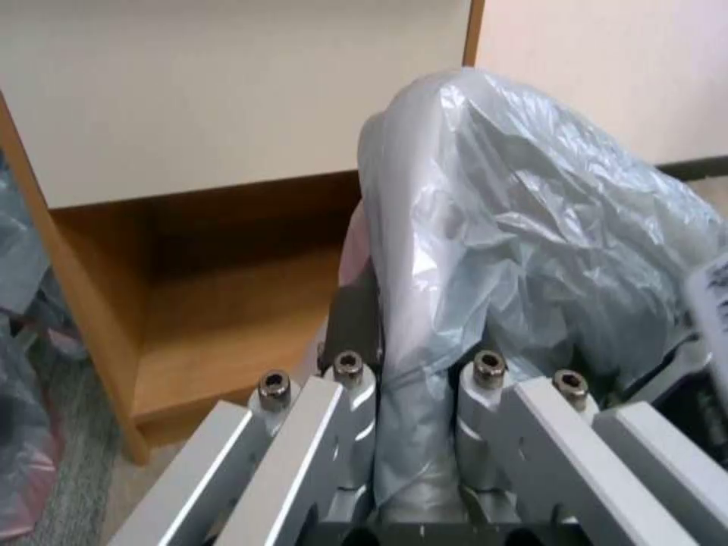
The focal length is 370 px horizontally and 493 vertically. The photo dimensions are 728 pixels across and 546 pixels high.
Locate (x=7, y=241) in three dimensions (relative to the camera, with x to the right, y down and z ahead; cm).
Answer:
(-54.1, -3.9, 55.5)

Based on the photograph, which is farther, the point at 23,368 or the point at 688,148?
the point at 688,148

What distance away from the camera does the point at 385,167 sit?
11.6 cm

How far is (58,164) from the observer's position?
286 mm

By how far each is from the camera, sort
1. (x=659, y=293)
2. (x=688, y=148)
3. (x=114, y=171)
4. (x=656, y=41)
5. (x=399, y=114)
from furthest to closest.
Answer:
(x=688, y=148) → (x=656, y=41) → (x=114, y=171) → (x=659, y=293) → (x=399, y=114)

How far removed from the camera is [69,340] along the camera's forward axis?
1.784ft

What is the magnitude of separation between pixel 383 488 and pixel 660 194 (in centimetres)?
13.0

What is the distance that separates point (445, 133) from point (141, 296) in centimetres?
53.5

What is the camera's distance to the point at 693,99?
945 millimetres

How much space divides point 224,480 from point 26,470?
543 millimetres

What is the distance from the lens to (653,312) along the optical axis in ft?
0.466

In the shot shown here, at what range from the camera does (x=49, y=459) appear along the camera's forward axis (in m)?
0.459

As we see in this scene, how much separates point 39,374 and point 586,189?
0.699 m

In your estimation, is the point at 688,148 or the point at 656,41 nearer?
the point at 656,41

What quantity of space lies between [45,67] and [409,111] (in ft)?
0.933

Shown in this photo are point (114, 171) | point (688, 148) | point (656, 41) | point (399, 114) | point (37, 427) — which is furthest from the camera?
point (688, 148)

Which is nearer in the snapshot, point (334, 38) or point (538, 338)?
point (538, 338)

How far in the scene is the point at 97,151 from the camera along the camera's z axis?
0.290 meters

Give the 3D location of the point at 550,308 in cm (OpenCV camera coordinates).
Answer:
(6.8, 0.9, 13.5)

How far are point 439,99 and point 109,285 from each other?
0.431 metres

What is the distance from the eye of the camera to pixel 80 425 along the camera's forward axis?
49.8cm

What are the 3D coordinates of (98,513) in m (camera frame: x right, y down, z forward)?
(-0.314, 0.210, 0.432)

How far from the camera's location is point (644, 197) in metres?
0.136
